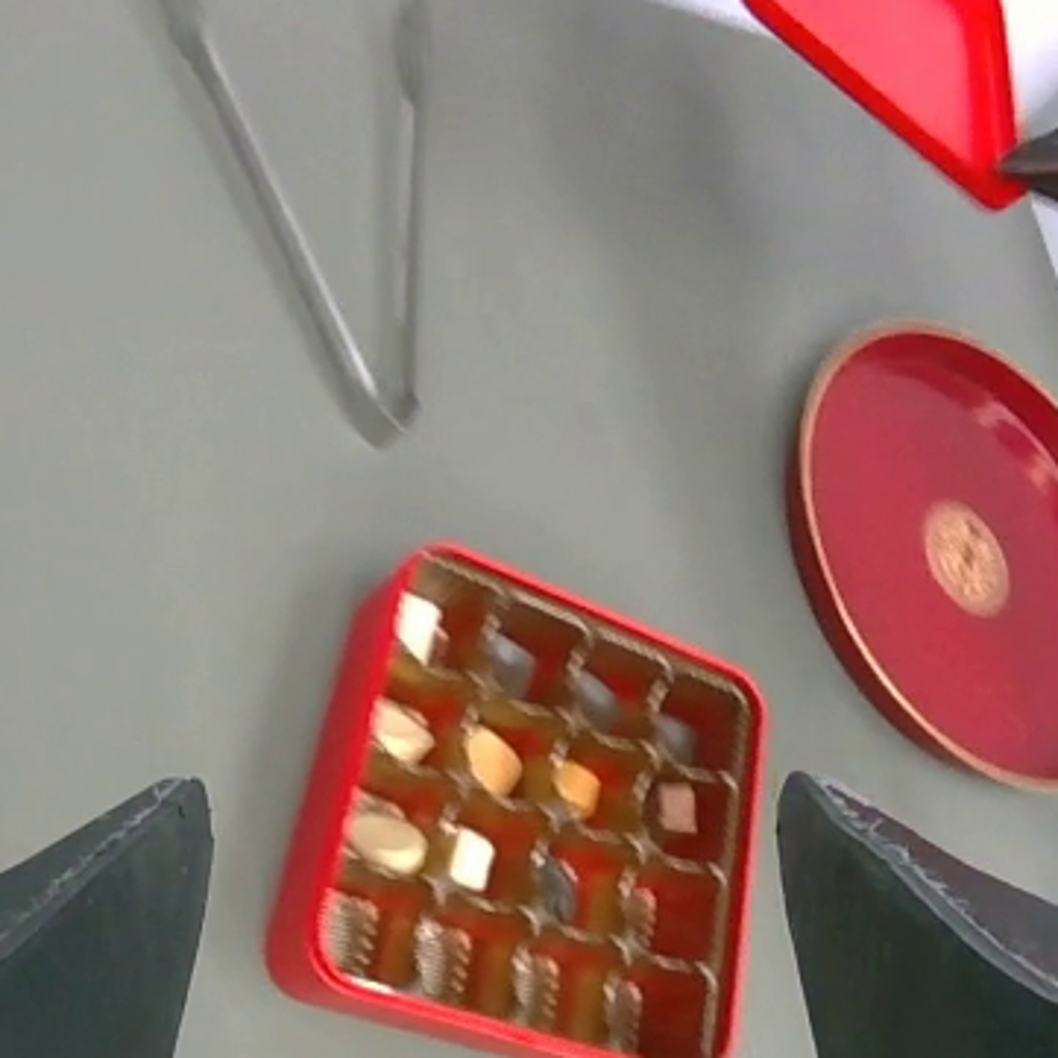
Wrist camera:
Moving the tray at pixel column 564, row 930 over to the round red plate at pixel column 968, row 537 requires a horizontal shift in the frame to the right.
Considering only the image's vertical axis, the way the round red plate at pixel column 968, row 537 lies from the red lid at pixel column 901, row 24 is down.
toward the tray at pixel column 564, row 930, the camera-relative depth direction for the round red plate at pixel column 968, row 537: closer
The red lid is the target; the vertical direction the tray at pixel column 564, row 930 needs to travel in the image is up.
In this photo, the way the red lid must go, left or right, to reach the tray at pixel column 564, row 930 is left.
